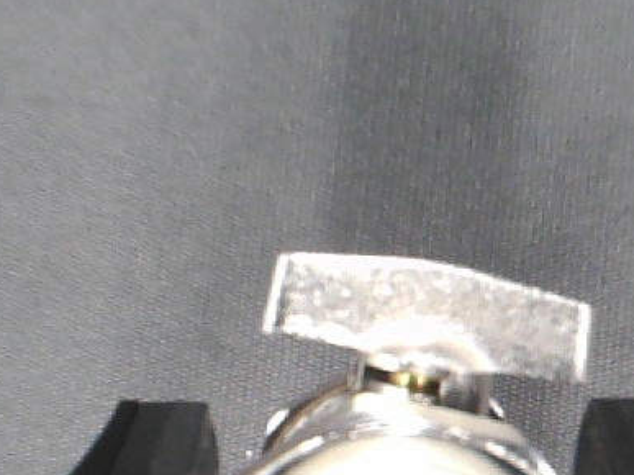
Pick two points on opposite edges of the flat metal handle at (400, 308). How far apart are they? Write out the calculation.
Real size ≈ 4.5 cm
Opposite edges: (270, 286), (586, 340)
Size in pixels = √((586 - 270)² + (340 - 286)²) = 321 px
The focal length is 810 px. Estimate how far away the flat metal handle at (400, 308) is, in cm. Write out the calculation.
Depth = focal length · real size / size in pixels = 810 · 4.5 / 321 = 11.4 cm
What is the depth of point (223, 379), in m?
0.257
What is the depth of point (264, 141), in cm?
26.1
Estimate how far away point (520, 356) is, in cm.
11.2
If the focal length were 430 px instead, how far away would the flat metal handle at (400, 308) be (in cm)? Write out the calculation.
Depth = focal length · real size / size in pixels = 430 · 4.5 / 321 = 6.0 cm
